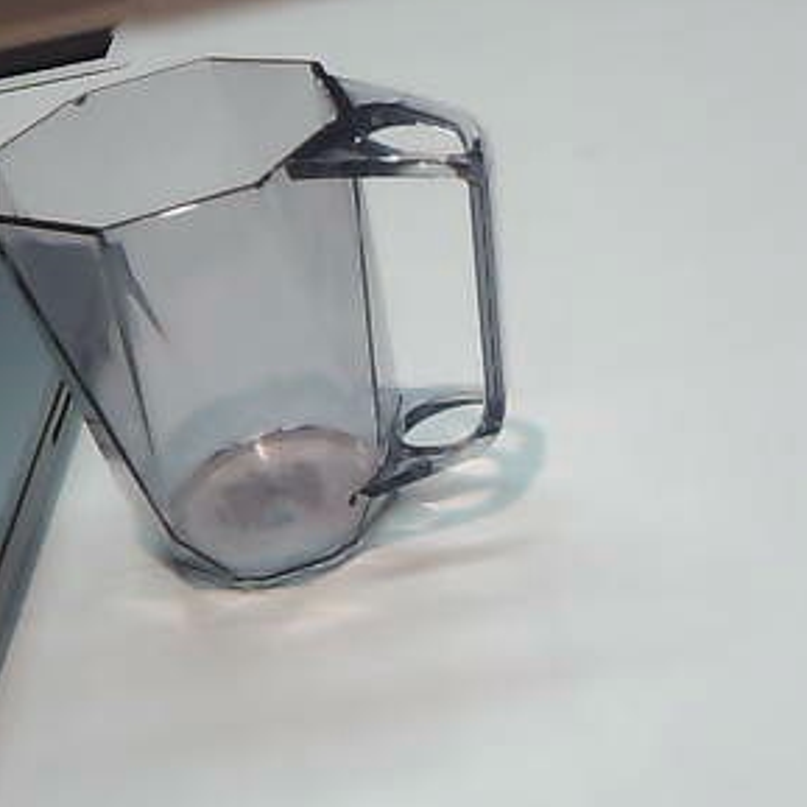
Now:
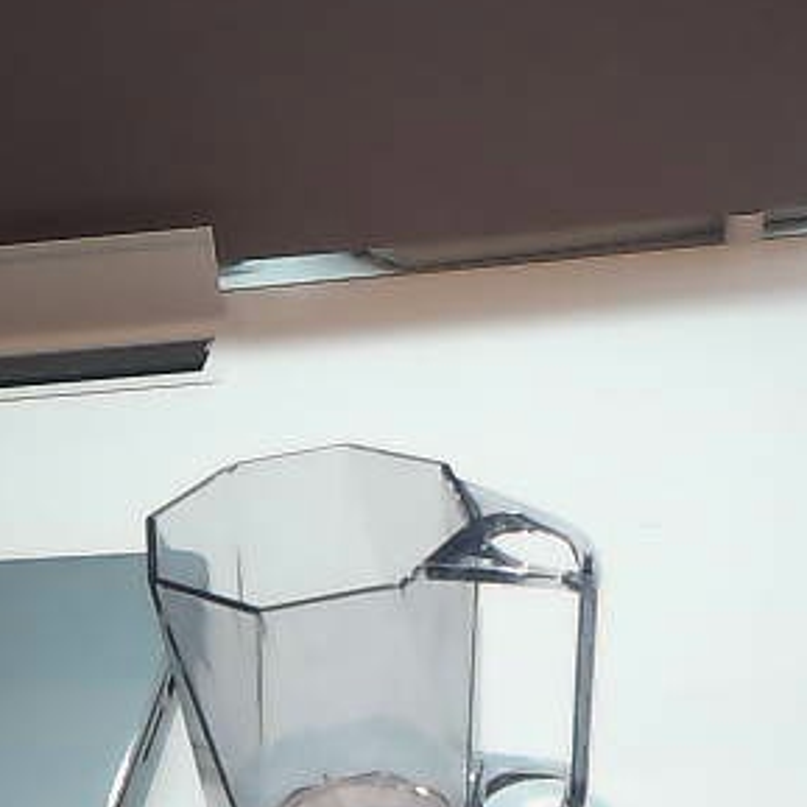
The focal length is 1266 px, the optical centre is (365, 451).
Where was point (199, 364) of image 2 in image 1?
[102, 51]
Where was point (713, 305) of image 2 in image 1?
out of view
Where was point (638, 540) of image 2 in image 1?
[575, 166]
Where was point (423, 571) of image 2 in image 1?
[283, 168]
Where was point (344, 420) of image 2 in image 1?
hidden
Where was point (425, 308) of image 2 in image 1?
out of view
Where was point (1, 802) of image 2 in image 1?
out of view
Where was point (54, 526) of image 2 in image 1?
out of view
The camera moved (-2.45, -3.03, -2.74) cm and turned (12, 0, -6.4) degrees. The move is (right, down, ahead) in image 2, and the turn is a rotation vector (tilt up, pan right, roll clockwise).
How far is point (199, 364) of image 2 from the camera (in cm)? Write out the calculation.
Same point in image 1: (102, 51)
Lens distortion: small
With the camera's turn undone = (102, 51) rotated by (-12, 0, 6.4) degrees = (143, 303)
Shift in y = 303 − 364 = -61 px
Pixels from centre = 303 − 451 = -148 px
Depth = (focal length × move down − pixels from centre × move ahead) / shift = (1266 × (-3.03) − (-148) × (-2.74)) / (-61) = (-3835.98 − 405.52) / (-61) = -4241.5 / (-61) = 69.5 cm
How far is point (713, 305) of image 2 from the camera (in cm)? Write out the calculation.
Same point in image 1: out of view, so can't triangulate
Depth ≈ 69.3 cm
